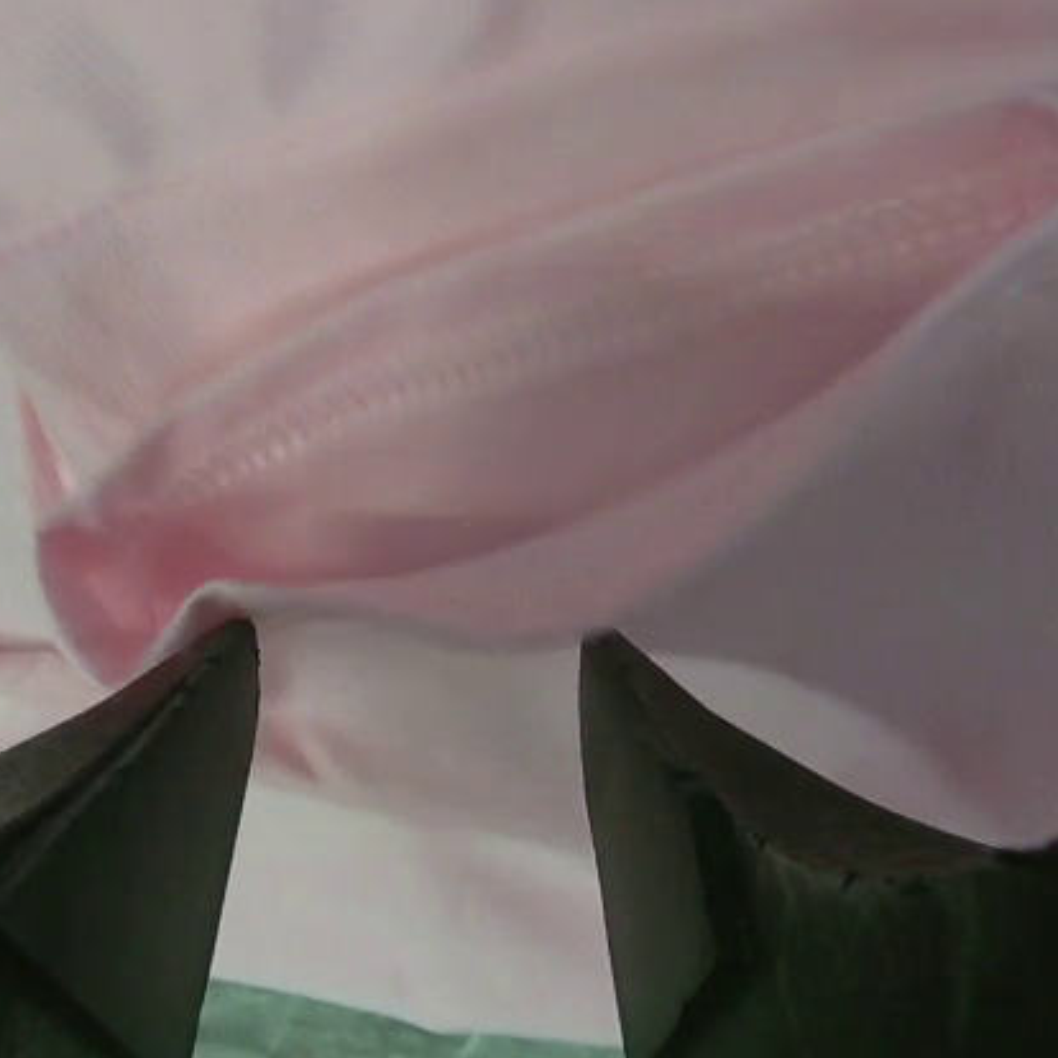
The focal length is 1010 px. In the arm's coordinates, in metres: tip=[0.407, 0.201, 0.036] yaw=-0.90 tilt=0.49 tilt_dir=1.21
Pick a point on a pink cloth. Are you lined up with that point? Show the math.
Pink cloth: pixel (443, 295)
Spot straight below the gripper: (427, 622)
Gap right in the image ~ 0.000 m
Gap up in the image ~ 0.048 m
Image right, in the arm's axes = (cos(yaw), sin(yaw)) = (cos(-0.90), sin(-0.90)) = (0.622, -0.783)
Image up, in the arm's axes = (-sin(yaw), cos(yaw)) = (0.783, 0.622)
Move = gap right * image right + gap up * image up = 0.000 * (0.622, -0.783) + 0.048 * (0.783, 0.622) = (0.038, 0.030) m
Target = tip + move = (0.407, 0.201) + (0.038, 0.030) = (0.445, 0.231) m
Length of the move = sqrt(0.038**2 + 0.030**2) = 0.048 m
Lined up (within 0.02 m)? 0.048 >= 0.02, so no
